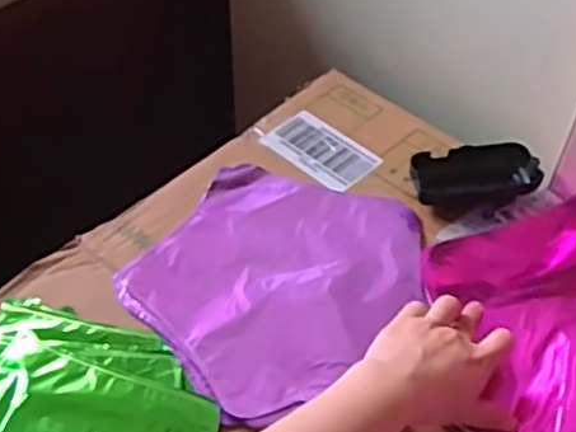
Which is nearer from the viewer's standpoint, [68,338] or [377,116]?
[68,338]

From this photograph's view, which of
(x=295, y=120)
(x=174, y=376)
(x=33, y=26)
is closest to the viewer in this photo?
(x=174, y=376)

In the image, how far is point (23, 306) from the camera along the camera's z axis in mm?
622

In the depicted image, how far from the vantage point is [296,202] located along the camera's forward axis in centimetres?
69.5

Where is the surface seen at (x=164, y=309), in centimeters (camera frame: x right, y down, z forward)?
(-9.7, 7.4, 61.1)

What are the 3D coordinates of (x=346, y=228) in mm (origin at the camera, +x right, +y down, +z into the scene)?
(49, 12, 674)

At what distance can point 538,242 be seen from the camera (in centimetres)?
63.1

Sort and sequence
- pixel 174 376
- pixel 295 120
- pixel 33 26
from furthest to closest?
pixel 33 26, pixel 295 120, pixel 174 376

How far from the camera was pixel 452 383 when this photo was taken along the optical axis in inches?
20.25

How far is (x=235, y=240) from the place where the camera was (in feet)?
2.17

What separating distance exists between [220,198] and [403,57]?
38.2 centimetres

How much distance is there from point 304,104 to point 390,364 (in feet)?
1.22

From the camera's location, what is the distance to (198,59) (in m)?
1.25

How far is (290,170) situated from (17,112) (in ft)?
1.91

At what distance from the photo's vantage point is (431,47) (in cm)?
93.7

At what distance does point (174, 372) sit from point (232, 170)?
0.21 meters

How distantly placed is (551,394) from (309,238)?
0.23 metres

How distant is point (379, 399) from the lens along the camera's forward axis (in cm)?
46.1

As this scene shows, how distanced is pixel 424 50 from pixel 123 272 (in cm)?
48.7

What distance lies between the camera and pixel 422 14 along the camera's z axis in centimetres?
94.0

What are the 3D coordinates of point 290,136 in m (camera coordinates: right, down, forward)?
(0.002, -0.073, 0.762)

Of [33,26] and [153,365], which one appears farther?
[33,26]
